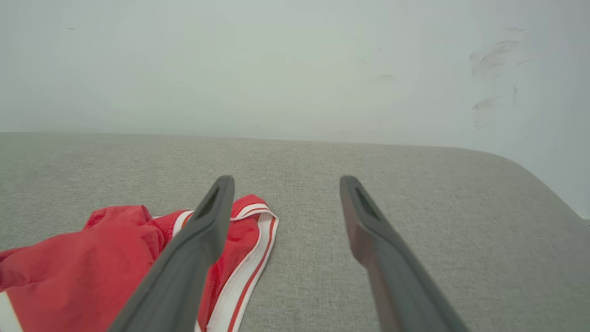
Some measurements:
**Question:** Tell me how far into the scene the garment near (x=73, y=270) sits, measured from the camera.
**Answer:** Looks like 16.0cm.

**Question:** Straight-line distance, pixel (x=550, y=207) to the garment near (x=73, y=270)?
**Answer:** 49.1cm or so.

**Question:** Estimate the camera's range to pixel (x=550, y=207).
**Answer:** It's about 33.1cm away.

**Question:** Can you measure pixel (x=34, y=10) to pixel (x=514, y=257)?
**Answer:** ~89.0cm

**Question:** What distance is pixel (x=449, y=41) from the camera at?
**Answer:** 50.4cm, roughly.

**Question:** From the camera, how far is pixel (x=34, y=10)?
**Answer:** About 50.3cm from the camera.

**Question:** Taking pixel (x=271, y=234) as the closer one, how much farther is pixel (x=97, y=139)?
**Answer:** Roughly 18.7cm.

